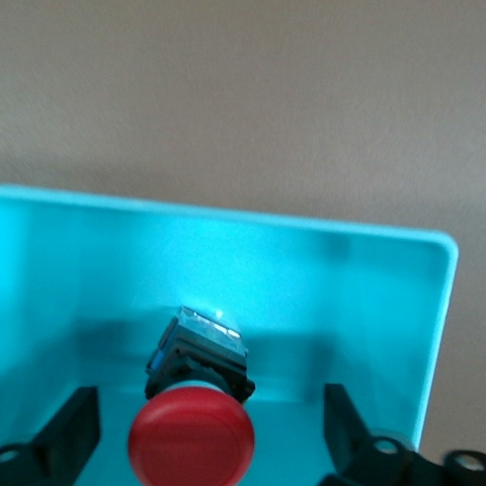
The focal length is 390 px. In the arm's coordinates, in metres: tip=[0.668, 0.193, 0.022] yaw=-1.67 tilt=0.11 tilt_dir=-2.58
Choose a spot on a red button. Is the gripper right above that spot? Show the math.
Red button: at (191, 438)
Where the gripper would land: (213, 395)
Error right in the image ≈ -0.006 m
Error up in the image ≈ 0.014 m (measured in the arm's xy plane; from this camera angle, the point appears below the landing spot)
Image right, in the arm's axes = (cos(yaw), sin(yaw)) = (cos(-1.67), sin(-1.67)) = (-0.099, -0.995)
Image up, in the arm's axes = (-sin(yaw), cos(yaw)) = (0.995, -0.099)
Move = error right × image right + error up × image up = -0.006 × (-0.099, -0.995) + 0.014 × (0.995, -0.099) = (0.015, 0.005) m
New position = tip + move = (0.668, 0.193) + (0.015, 0.005) = (0.683, 0.198) m
Length of the move = √(0.015² + 0.005²) = 0.016 m
Lined up (within 0.02 m)? 0.016 < 0.02, so yes
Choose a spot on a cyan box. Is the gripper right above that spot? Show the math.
Cyan box: at (32, 274)
Where the gripper would land: (213, 395)
Error right in the image ≈ -0.063 m
Error up in the image ≈ 0.057 m
Image right, in the arm's axes = (cos(yaw), sin(yaw)) = (cos(-1.67), sin(-1.67)) = (-0.099, -0.995)
Image up, in the arm's axes = (-sin(yaw), cos(yaw)) = (0.995, -0.099)
Move = error right × image right + error up × image up = -0.063 × (-0.099, -0.995) + 0.057 × (0.995, -0.099) = (0.063, 0.057) m
New position = tip + move = (0.668, 0.193) + (0.063, 0.057) = (0.731, 0.250) m
Length of the move = √(0.063² + 0.057²) = 0.085 m
Lined up (within 0.02 m)? 0.085 ≥ 0.02, so no
